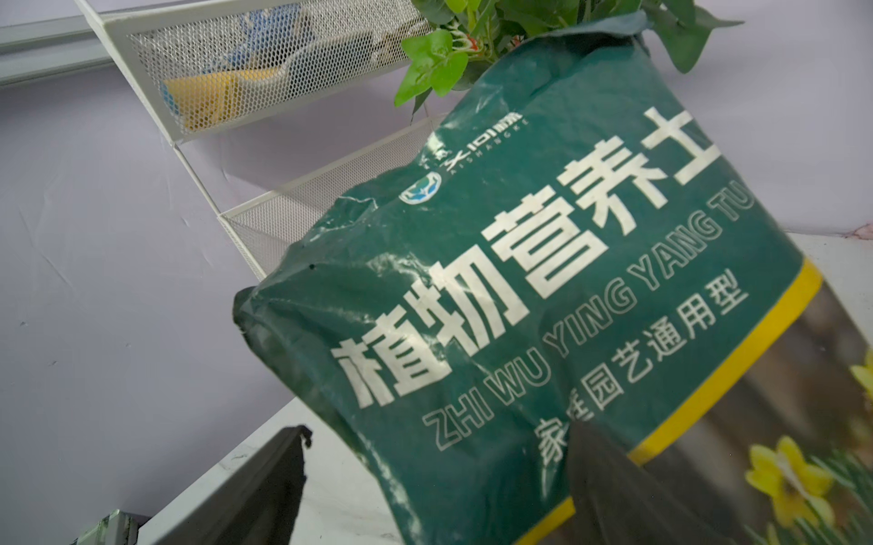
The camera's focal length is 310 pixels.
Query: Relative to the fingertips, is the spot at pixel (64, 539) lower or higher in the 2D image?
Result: lower
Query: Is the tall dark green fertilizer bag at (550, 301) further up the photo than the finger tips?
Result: yes
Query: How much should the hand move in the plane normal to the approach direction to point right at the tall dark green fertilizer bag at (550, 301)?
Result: 0.036 m right; 0.036 m up
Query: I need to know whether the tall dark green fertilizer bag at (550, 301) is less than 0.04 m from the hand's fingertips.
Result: no
